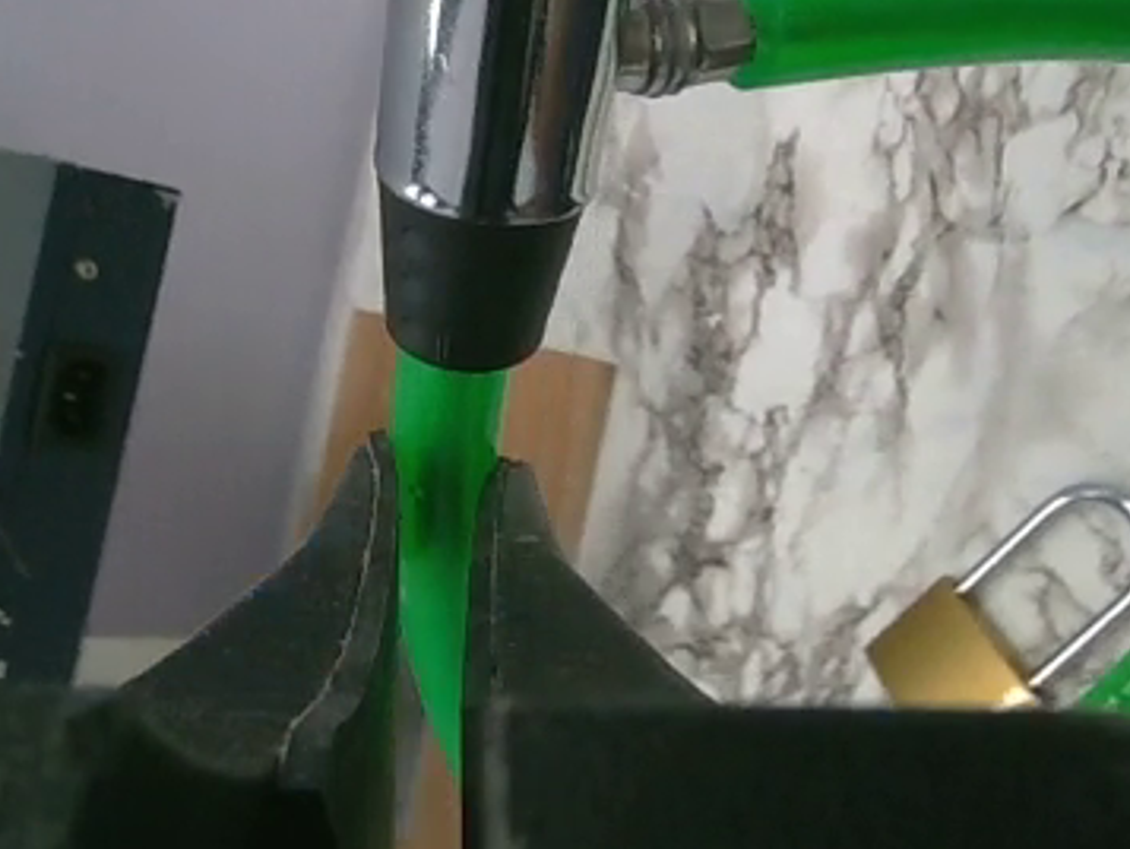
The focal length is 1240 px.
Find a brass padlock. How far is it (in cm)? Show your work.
Pixel: (944, 660)
Edge pixels: (980, 564), (1072, 660)
Size in the image = √((1072 - 980)² + (660 - 564)²) = 133 px
True size ≈ 4.5 cm
Distance = focal length × true size / size in the image = 1240 × 4.5 / 133 = 42.0 cm
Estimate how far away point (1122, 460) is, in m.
0.426
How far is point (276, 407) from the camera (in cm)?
80.3
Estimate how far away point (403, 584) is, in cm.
14.2
